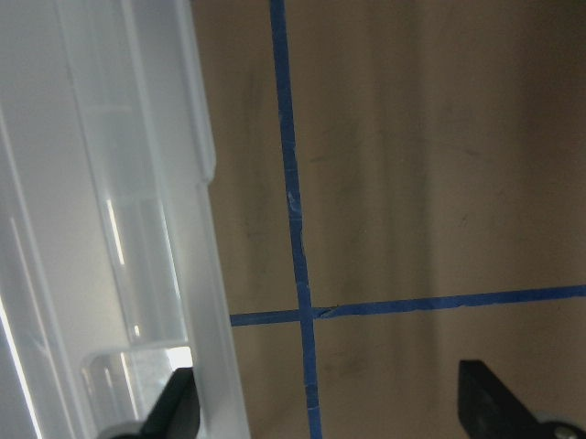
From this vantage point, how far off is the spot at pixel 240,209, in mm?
~318 mm.
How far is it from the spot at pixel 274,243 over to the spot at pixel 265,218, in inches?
~0.8 in.
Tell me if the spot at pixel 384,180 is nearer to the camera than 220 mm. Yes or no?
No.
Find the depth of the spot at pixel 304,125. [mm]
~304 mm.
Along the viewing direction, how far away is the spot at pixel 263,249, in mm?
~325 mm.
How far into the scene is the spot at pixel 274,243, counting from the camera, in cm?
~32.4 cm.
